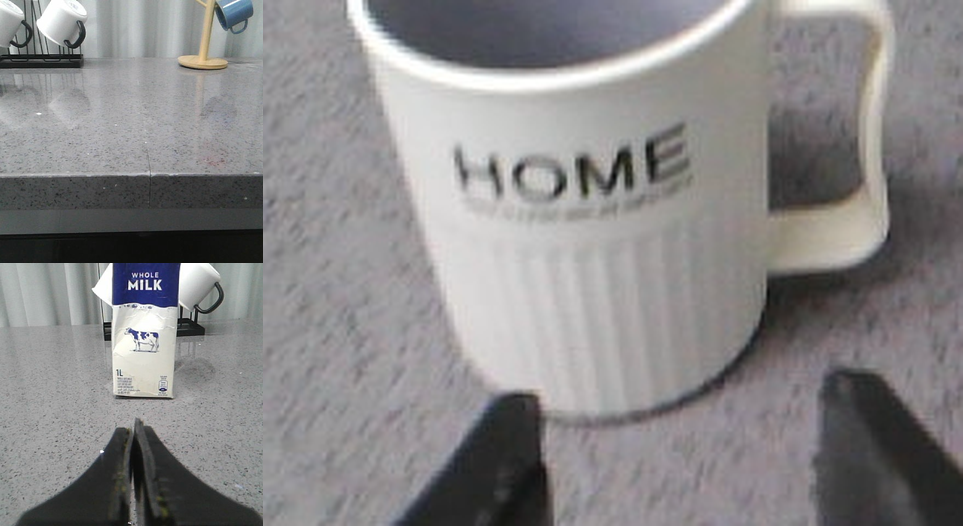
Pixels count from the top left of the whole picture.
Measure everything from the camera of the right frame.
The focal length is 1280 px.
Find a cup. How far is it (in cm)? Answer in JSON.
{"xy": [581, 132], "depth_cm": 21.7}
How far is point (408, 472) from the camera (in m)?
0.267
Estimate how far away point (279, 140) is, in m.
0.357
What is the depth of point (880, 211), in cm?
28.7
